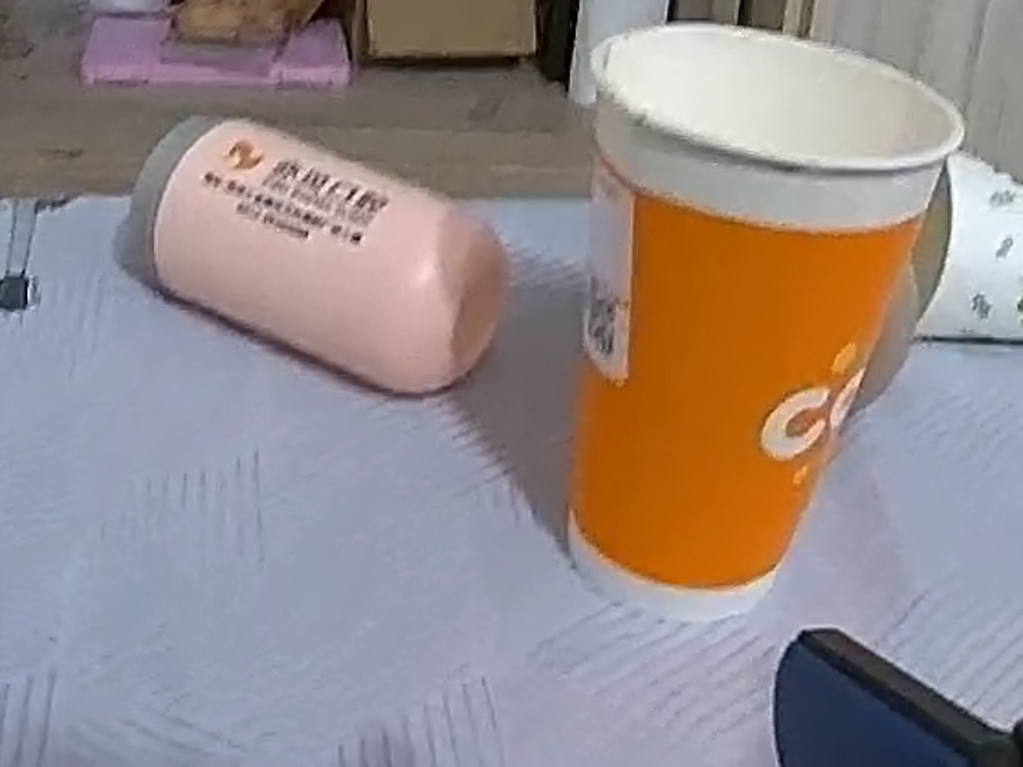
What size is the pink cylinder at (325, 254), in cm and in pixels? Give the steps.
Actual span ≈ 12.4 cm
Edges: (143, 173), (495, 330)
Apparent span = √((495 - 143)² + (330 - 173)²) = 385 px
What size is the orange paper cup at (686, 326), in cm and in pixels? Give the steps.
Actual span ≈ 14.9 cm
Edges: (586, 577), (801, 40)
Apparent span = √((801 - 586)² + (577 - 40)²) = 578 px
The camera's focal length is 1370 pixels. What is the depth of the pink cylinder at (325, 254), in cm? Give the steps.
Depth = focal length · actual span / apparent span = 1370 · 12.4 / 385 = 44.1 cm
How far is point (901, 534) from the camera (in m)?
0.372
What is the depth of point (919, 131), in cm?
30.3
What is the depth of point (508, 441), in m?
0.405
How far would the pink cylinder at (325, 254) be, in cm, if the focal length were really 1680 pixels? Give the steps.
Depth = focal length · actual span / apparent span = 1680 · 12.4 / 385 = 54.1 cm
